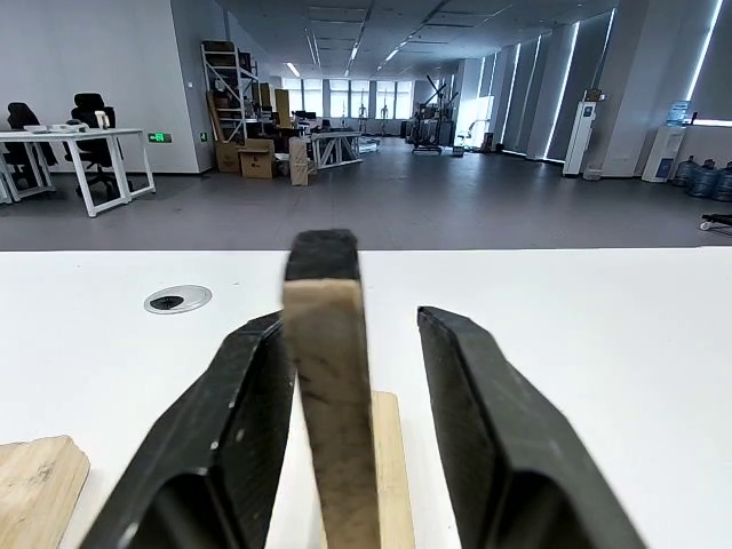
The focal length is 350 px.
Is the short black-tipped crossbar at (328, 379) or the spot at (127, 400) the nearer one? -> short black-tipped crossbar at (328, 379)
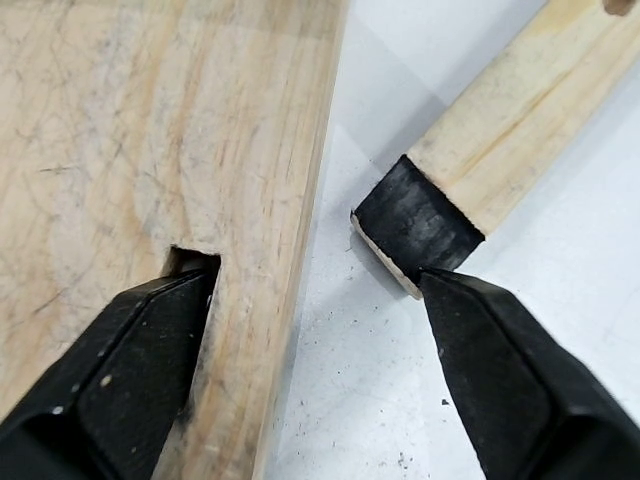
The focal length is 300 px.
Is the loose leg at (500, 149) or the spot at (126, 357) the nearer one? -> spot at (126, 357)
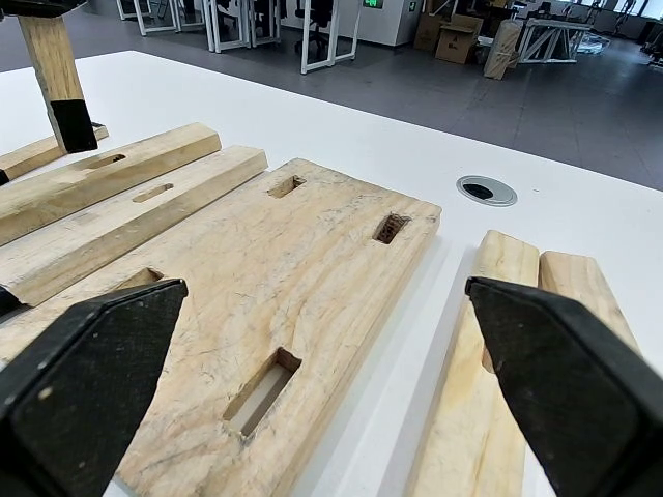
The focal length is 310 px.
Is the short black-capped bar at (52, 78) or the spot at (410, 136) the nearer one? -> short black-capped bar at (52, 78)
